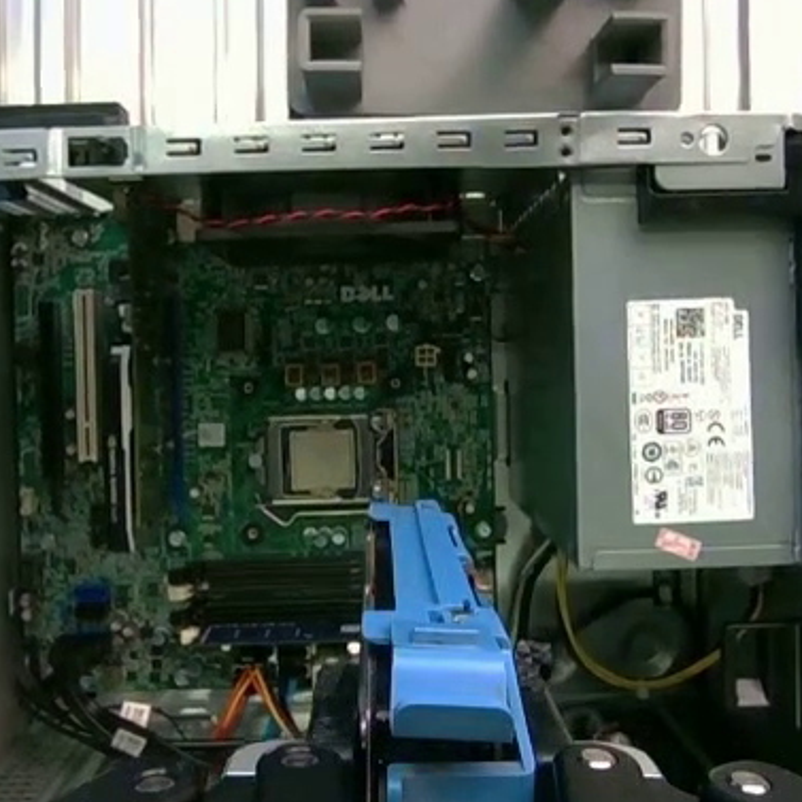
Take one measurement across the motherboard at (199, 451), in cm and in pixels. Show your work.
True span ≈ 24.2 cm
Endpoints: (20, 456), (494, 443)
Apparent span = √((494 - 20)² + (456 - 443)²) = 474 px
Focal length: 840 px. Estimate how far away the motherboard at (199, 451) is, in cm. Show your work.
Depth = focal length · true span / apparent span = 840 · 24.2 / 474 = 42.9 cm
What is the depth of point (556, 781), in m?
0.109
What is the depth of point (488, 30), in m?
0.437
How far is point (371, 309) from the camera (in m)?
0.430
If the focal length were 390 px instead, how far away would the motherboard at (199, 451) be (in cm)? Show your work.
Depth = focal length · true span / apparent span = 390 · 24.2 / 474 = 19.9 cm
